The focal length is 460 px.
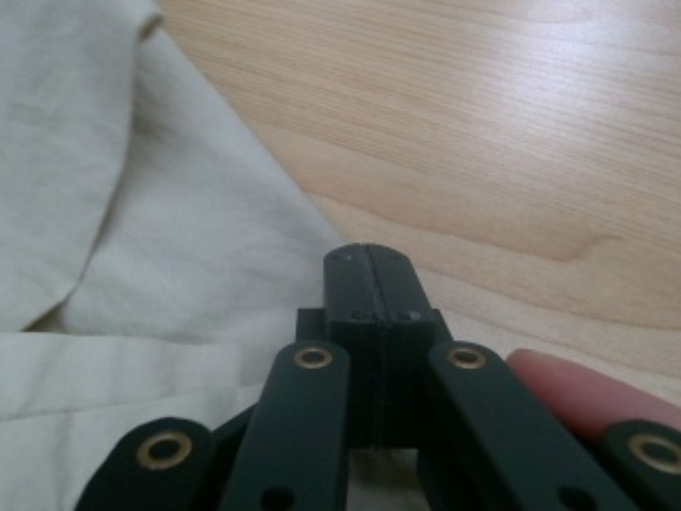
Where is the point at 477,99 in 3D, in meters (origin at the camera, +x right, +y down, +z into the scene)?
(0.044, -0.051, 0.151)

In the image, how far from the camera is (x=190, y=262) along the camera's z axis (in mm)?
97

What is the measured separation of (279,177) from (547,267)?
7.4 centimetres

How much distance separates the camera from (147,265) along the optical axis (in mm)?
96

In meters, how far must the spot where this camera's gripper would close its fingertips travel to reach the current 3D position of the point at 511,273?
0.041

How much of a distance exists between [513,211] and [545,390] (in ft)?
0.237

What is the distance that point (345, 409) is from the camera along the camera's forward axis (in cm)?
6.0

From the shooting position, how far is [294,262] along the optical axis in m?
0.097

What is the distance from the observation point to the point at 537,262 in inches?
4.87

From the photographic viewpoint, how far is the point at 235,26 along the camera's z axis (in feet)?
0.541

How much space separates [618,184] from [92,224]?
14.1 centimetres

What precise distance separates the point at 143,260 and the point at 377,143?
7.8cm

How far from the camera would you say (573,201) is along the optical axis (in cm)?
13.3

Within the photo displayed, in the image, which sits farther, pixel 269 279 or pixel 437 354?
pixel 269 279

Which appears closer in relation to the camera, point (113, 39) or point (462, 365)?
point (462, 365)

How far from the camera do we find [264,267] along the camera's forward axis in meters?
0.097

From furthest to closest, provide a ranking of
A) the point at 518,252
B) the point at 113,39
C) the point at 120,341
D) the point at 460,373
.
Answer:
the point at 113,39 > the point at 518,252 > the point at 120,341 > the point at 460,373

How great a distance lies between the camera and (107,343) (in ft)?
0.288

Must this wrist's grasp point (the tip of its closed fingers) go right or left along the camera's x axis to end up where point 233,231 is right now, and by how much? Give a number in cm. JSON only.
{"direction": "left", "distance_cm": 2.9}

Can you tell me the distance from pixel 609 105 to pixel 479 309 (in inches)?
3.46

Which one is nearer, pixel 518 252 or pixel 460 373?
pixel 460 373

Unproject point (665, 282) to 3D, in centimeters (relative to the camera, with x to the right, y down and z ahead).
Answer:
(8.4, 0.7, 12.2)

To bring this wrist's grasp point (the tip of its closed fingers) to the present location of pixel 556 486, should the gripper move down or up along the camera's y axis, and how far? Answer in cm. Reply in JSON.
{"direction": "down", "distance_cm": 1.7}

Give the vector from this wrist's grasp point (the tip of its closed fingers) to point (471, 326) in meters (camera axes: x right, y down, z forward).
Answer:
(0.027, 0.011, 0.002)

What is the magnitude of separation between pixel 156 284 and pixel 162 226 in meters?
0.016

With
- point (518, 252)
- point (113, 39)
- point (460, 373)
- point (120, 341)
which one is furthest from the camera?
point (113, 39)

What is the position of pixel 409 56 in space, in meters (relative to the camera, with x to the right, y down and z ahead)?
(0.024, -0.068, 0.160)
